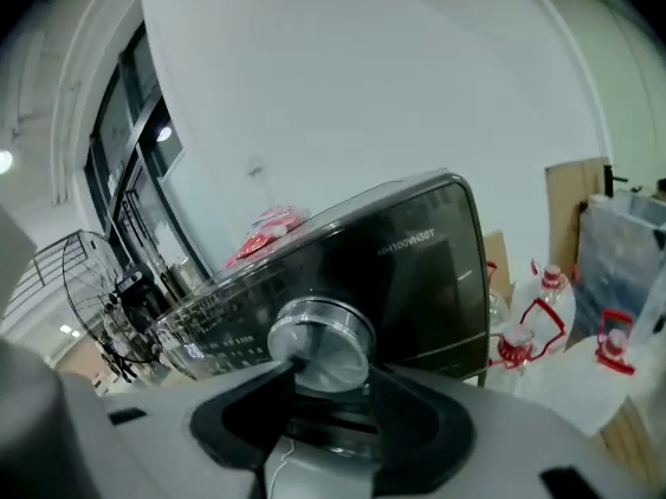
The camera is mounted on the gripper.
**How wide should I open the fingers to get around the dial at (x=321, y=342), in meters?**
It measures about 0.056 meters.

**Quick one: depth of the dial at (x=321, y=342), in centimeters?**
About 8.9 centimeters.

